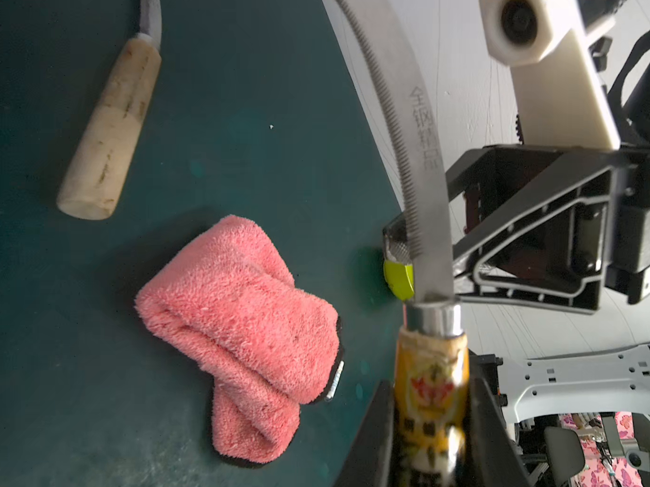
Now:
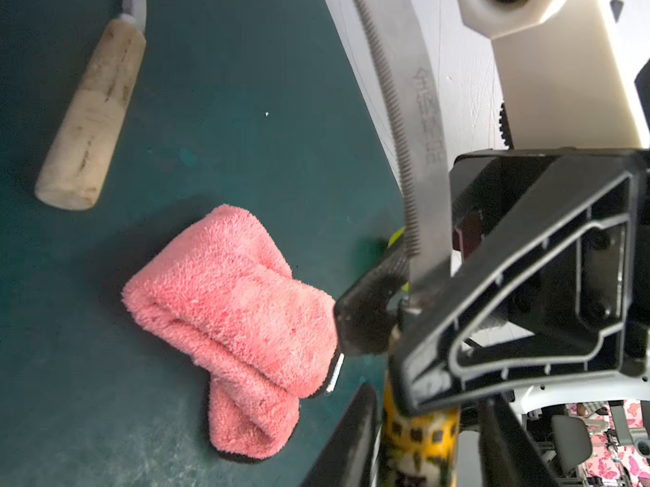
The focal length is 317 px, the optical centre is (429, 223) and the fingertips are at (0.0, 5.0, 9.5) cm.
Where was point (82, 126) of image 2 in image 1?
[102, 141]
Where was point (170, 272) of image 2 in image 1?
[181, 280]
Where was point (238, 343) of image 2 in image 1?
[245, 349]
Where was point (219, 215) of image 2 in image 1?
[226, 225]
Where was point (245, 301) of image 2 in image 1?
[251, 309]
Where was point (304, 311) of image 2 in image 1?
[306, 319]
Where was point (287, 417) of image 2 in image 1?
[288, 422]
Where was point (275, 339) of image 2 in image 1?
[279, 346]
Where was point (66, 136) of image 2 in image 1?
[87, 150]
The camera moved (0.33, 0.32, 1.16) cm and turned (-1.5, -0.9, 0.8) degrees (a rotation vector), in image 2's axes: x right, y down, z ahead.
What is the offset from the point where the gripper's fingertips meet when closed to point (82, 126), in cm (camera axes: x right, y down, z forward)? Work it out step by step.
In image 1: (102, 141)
Lens distortion: small
Without the rotation = (102, 141) rotated by (1.5, 0.9, -0.8) degrees = (109, 138)
Disparity in x = 109 - 82 = 27 px
Pixels from centre = 109 - 429 = -320 px
Depth = (focal length * move right - pixels from centre * move ahead) / disparity = (317 * 0.33 - (-320) * 1.16) / 27 = (104.61 - (-371.2)) / 27 = 475.81 / 27 = 17.6 cm
Right of the camera ≈ -19.3 cm
Down from the camera ≈ -5.0 cm
From the fingertips = (right, down, depth) - fingertips = (-19.3, -5.0, 17.6) - (0.0, 5.0, 9.5) = (-19.3, -10.0, 8.1) cm
Between the fingers? no
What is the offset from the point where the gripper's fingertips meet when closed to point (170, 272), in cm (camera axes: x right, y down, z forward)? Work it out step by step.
In image 1: (181, 280)
Lens distortion: small
Without the rotation = (181, 280) rotated by (1.5, 0.9, -0.8) degrees = (191, 274)
Disparity in x = 191 - 170 = 21 px
Pixels from centre = 191 - 429 = -238 px
Depth = (focal length * move right - pixels from centre * move ahead) / disparity = (317 * 0.33 - (-238) * 1.16) / 21 = (104.61 - (-276.08)) / 21 = 380.69 / 21 = 18.1 cm
Right of the camera ≈ -14.8 cm
Down from the camera ≈ 2.6 cm
From the fingertips = (right, down, depth) - fingertips = (-14.8, 2.6, 18.1) - (0.0, 5.0, 9.5) = (-14.8, -2.4, 8.6) cm
Between the fingers? no
